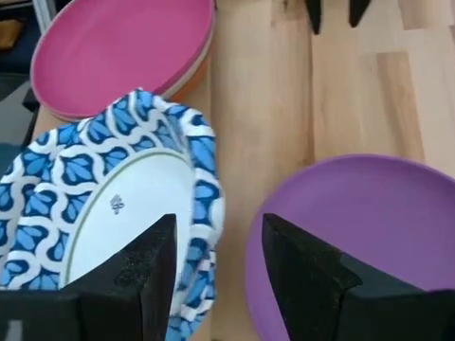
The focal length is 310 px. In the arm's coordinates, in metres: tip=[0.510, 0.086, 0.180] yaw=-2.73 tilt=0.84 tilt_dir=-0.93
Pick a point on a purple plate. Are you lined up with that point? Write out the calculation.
Purple plate: at (389, 209)
Spot straight below the gripper: (256, 277)
Error right in the image ~ 0.114 m
Error up in the image ~ 0.052 m
Image right, in the arm's axes = (cos(yaw), sin(yaw)) = (cos(-2.73), sin(-2.73)) = (-0.916, -0.400)
Image up, in the arm's axes = (-sin(yaw), cos(yaw)) = (0.400, -0.916)
Move = error right * image right + error up * image up = 0.114 * (-0.916, -0.400) + 0.052 * (0.400, -0.916) = (-0.084, -0.093) m
Target = tip + move = (0.510, 0.086) + (-0.084, -0.093) = (0.426, -0.007) m
Length of the move = sqrt((-0.084)**2 + (-0.093)**2) = 0.125 m
Lined up (within 0.02 m)? 0.125 >= 0.02, so no
